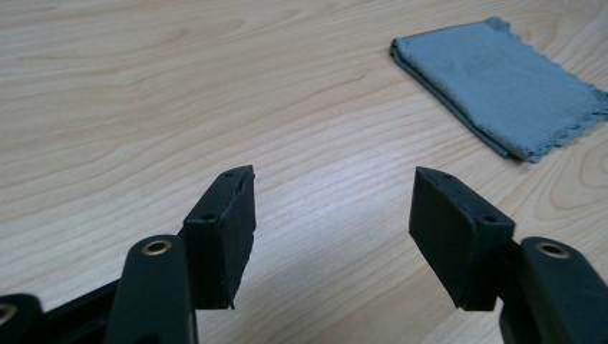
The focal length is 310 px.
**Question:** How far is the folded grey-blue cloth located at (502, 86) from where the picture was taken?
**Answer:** 217 millimetres

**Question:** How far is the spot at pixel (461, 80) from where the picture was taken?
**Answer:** 213 millimetres

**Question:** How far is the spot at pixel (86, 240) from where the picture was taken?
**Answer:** 126 millimetres

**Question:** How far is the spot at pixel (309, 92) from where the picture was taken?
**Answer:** 196 millimetres

